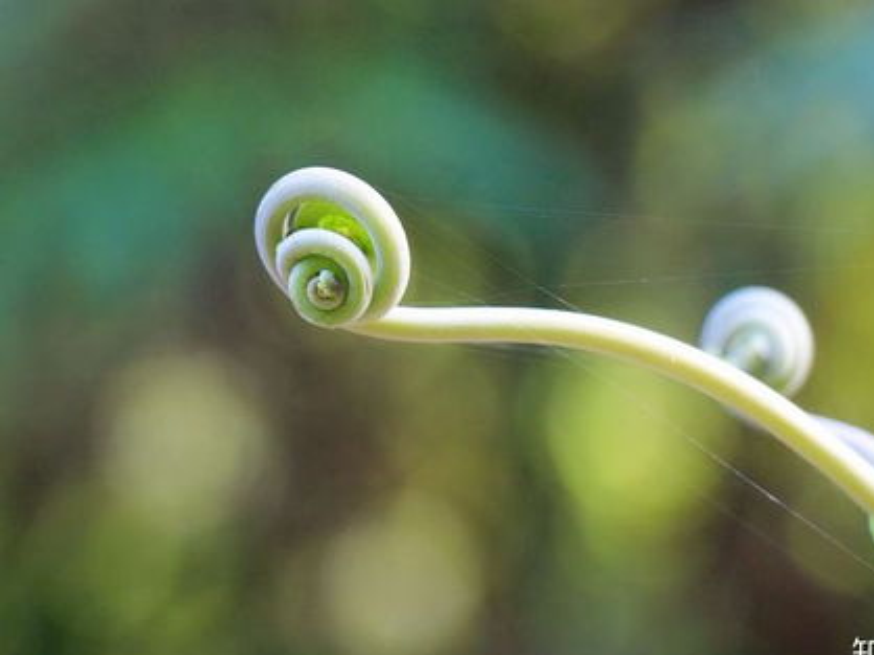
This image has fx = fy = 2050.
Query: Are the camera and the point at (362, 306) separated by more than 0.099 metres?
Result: Yes.
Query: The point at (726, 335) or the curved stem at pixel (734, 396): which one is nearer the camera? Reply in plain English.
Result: The curved stem at pixel (734, 396) is closer to the camera.
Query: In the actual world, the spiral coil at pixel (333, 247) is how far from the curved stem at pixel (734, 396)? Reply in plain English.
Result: Estimated: 0.034 metres.
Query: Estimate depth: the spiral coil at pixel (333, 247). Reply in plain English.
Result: 0.142 metres or so.
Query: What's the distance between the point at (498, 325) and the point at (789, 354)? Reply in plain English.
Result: I get 0.053 metres.
